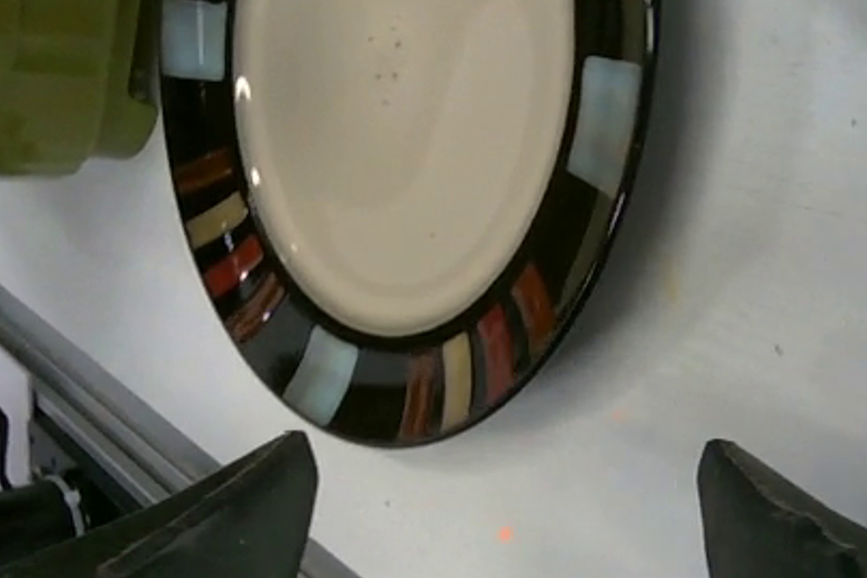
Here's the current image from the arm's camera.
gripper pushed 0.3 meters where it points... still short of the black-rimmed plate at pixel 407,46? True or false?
false
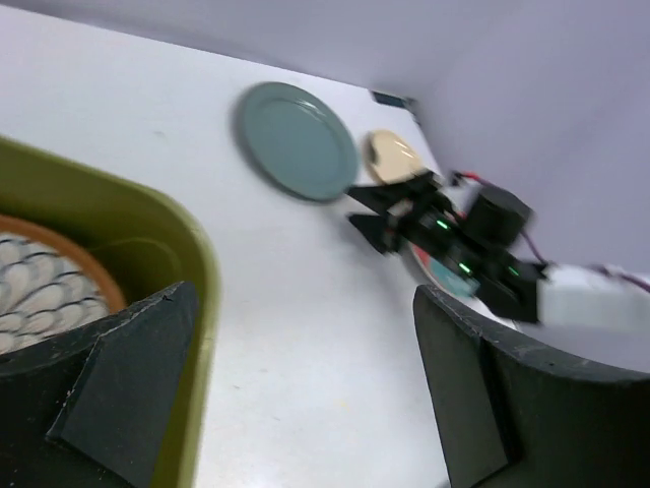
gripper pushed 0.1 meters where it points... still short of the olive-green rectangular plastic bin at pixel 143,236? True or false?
true
